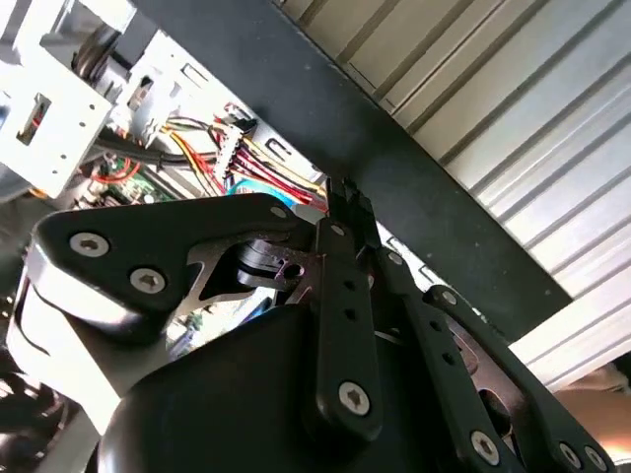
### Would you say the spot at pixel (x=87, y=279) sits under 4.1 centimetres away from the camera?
No

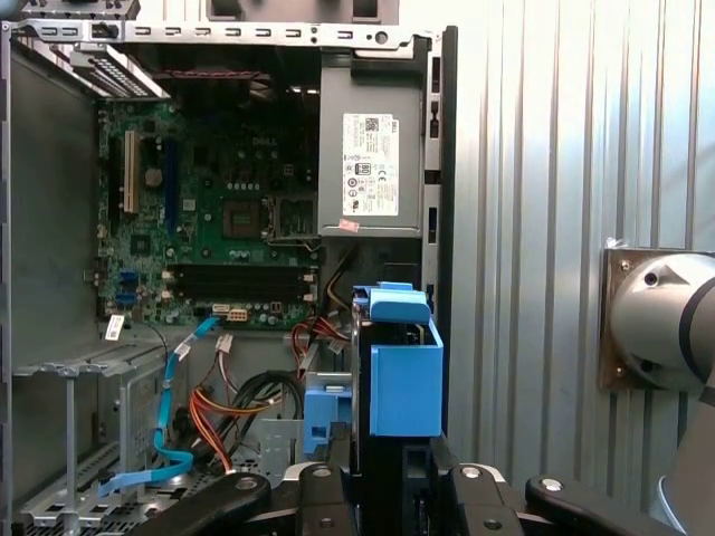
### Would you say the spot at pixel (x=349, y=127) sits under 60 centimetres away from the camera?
Yes

